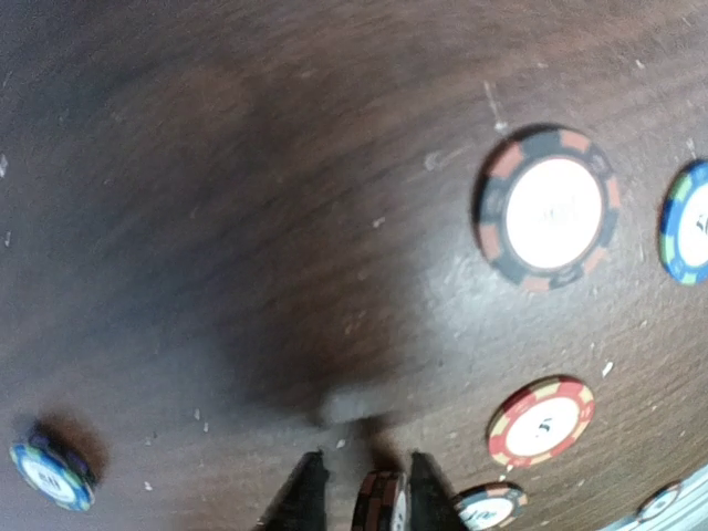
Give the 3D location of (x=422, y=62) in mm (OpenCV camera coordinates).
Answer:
(12, -44, 67)

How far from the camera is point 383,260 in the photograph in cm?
8.4

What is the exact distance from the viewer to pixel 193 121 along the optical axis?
0.069m

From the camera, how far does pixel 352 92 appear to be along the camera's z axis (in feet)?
0.227

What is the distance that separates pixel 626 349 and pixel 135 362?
6.06 inches

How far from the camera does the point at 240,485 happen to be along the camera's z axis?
11.5 centimetres

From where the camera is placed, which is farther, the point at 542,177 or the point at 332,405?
the point at 332,405

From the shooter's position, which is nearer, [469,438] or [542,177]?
[542,177]

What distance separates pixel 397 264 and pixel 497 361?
1.64 inches

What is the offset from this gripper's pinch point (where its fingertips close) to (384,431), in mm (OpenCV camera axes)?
(5, -6, 13)

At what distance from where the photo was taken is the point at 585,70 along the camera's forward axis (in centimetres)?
6.8

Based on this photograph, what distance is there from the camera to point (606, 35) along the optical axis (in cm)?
6.4

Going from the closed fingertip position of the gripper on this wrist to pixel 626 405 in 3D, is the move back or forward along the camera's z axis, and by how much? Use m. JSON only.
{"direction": "forward", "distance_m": 0.020}

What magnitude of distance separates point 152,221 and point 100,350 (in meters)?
0.047

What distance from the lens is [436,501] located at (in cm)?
6.6

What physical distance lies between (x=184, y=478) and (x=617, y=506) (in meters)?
0.224

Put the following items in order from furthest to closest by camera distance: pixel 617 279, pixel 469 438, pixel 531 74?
pixel 469 438
pixel 617 279
pixel 531 74

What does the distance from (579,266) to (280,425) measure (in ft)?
0.311

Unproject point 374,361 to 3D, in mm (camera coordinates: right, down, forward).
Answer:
(3, 22, 95)

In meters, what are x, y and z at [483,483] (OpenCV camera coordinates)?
(0.046, 0.080, 0.123)

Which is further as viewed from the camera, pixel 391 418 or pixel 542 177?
pixel 391 418

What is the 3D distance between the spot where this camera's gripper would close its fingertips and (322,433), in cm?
1.9

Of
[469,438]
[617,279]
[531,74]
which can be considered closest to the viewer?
[531,74]

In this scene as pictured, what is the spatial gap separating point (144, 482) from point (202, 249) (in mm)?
108

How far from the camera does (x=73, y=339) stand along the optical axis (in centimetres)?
8.8

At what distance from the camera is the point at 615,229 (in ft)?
0.276

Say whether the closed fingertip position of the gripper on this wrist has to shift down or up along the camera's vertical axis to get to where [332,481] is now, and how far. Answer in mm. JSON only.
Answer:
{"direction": "down", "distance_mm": 18}
